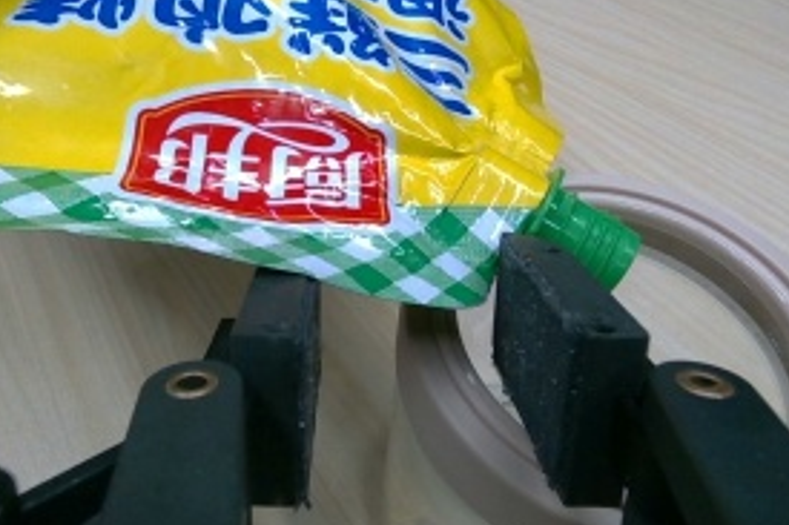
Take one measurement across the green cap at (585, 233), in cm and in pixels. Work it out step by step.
True size ≈ 1.9 cm
Opposite edges: (543, 204), (630, 265)
Size in the image = sqrt((630 - 543)^2 + (265 - 204)^2) = 106 px
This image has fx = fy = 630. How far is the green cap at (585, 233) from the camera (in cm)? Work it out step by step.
Distance from the camera = focal length * true size / size in the image = 630 * 1.9 / 106 = 11.3 cm
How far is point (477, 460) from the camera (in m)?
0.093
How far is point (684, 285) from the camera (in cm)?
13.2
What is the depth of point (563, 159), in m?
0.288
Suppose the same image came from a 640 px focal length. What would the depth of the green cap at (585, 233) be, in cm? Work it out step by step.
Distance from the camera = focal length * true size / size in the image = 640 * 1.9 / 106 = 11.5 cm
